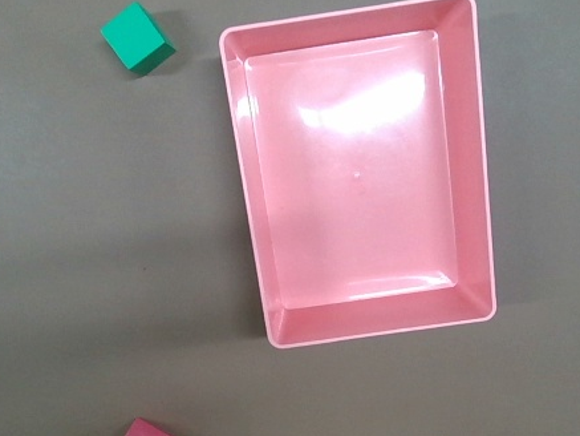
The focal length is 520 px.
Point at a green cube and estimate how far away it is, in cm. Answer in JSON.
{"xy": [134, 35], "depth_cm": 52.7}
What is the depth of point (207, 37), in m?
0.568
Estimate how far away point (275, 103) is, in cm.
58.4
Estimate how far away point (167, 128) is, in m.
0.591
